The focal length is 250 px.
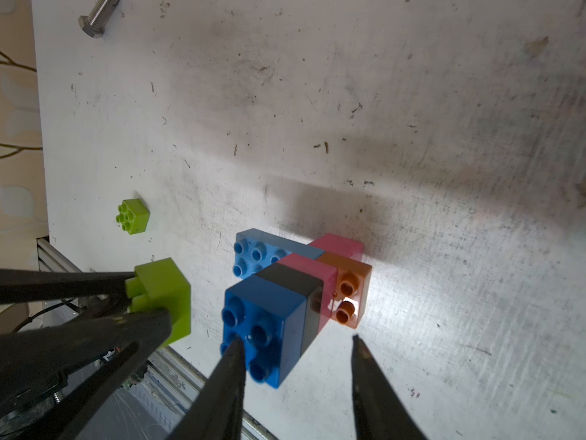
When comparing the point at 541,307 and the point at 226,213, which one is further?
the point at 226,213

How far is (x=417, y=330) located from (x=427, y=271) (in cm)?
4.2

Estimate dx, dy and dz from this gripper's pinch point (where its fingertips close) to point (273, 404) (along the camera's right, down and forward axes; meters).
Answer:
(-0.022, 0.132, 0.167)

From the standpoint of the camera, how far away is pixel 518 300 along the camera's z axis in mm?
149

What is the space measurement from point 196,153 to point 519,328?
299mm

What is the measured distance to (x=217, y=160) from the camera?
0.252 metres

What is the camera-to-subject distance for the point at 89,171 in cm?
38.6

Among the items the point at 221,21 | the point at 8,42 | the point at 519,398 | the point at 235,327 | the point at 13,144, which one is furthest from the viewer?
the point at 13,144

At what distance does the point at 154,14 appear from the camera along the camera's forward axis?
268mm

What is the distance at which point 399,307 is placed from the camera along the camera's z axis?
7.26 inches

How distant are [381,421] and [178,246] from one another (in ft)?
0.947

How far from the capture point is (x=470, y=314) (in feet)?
0.533

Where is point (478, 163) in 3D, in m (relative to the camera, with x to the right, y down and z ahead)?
(0.115, -0.032, 0.148)

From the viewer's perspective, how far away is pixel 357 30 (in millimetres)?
171

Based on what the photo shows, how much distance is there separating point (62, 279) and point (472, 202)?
0.244 m

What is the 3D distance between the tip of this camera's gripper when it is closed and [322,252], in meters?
0.076

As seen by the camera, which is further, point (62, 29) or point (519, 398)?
point (62, 29)

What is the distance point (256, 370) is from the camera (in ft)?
0.339

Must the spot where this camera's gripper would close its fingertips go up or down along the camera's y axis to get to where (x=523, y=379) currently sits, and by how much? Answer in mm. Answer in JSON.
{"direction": "down", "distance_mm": 45}

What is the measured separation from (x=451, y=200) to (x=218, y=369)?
0.523ft

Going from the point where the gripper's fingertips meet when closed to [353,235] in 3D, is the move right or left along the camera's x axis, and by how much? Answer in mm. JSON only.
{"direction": "right", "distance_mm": 46}

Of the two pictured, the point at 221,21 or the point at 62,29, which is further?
the point at 62,29

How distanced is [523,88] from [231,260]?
0.255 meters

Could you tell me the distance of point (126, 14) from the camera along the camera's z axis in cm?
29.2

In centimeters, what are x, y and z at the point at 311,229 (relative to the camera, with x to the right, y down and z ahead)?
(1.6, 0.7, 21.1)

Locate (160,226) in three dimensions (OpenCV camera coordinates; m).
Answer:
(-0.166, 0.008, 0.314)

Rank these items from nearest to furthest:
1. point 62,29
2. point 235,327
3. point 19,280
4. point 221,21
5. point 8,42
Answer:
point 235,327
point 19,280
point 221,21
point 62,29
point 8,42
